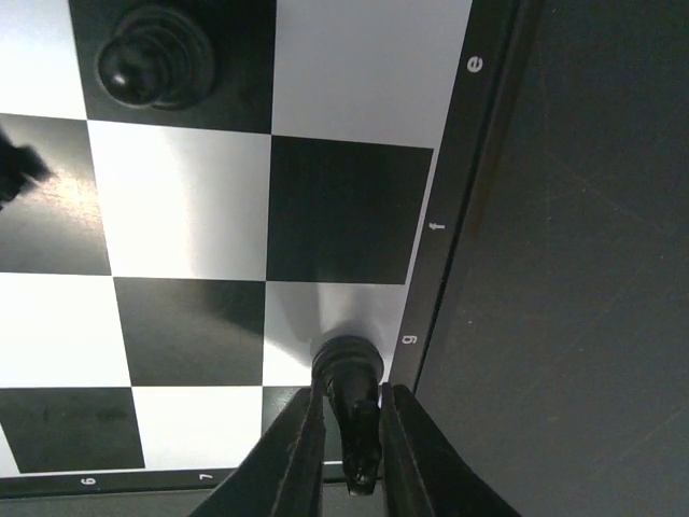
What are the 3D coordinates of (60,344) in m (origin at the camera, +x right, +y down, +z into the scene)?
(-0.062, 0.019, 0.093)

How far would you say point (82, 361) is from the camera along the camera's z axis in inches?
3.79

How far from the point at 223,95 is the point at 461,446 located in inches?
5.70

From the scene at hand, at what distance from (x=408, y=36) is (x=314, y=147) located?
2.5 centimetres

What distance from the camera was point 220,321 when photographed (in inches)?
3.77

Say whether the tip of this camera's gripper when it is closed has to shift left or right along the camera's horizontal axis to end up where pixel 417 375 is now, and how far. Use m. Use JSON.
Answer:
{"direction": "right", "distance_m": 0.018}

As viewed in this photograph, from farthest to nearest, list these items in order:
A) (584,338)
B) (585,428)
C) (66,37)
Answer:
(585,428) → (584,338) → (66,37)

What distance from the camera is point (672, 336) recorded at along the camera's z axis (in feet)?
0.47

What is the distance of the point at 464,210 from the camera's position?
0.09m

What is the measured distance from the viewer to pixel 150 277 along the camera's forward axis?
88 millimetres

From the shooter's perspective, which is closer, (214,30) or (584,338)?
(214,30)

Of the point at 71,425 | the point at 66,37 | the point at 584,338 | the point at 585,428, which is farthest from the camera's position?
the point at 585,428

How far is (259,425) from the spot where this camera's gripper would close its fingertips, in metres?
0.03

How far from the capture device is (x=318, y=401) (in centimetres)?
8.0

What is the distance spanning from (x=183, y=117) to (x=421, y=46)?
0.04 meters

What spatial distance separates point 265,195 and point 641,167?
3.86 inches

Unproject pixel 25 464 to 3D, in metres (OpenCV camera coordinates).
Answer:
(-0.083, 0.054, 0.110)

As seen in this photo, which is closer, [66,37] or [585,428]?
[66,37]

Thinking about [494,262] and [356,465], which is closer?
[356,465]

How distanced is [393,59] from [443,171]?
2.4 cm

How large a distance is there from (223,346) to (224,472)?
1.90 inches

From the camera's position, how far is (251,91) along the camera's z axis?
7.3 cm

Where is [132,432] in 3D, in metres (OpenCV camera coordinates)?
(-0.054, 0.045, 0.109)

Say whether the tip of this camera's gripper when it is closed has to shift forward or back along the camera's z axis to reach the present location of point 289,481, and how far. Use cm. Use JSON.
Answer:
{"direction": "back", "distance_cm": 4.0}

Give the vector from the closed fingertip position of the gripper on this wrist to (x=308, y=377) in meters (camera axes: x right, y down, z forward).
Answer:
(-0.011, -0.003, 0.012)

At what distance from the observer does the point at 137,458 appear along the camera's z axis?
114mm

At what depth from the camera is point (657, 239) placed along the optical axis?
122 millimetres
